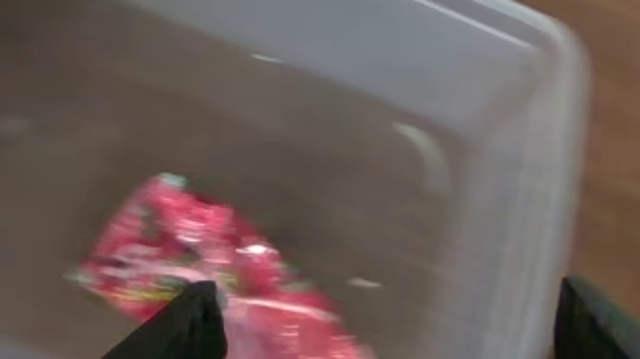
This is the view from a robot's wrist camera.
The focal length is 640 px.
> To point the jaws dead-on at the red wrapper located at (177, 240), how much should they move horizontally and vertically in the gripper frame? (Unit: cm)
The alignment correction needed for the red wrapper located at (177, 240) in the end effector's frame is 9.3 cm to the left and 10.8 cm down.
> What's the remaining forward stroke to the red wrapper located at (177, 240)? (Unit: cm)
Ignoring sideways offset, the red wrapper is ahead of the fingertips along the approach axis by 14.7 cm.
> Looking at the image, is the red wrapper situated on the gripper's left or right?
Aligning the TCP with the red wrapper requires a shift to the left.
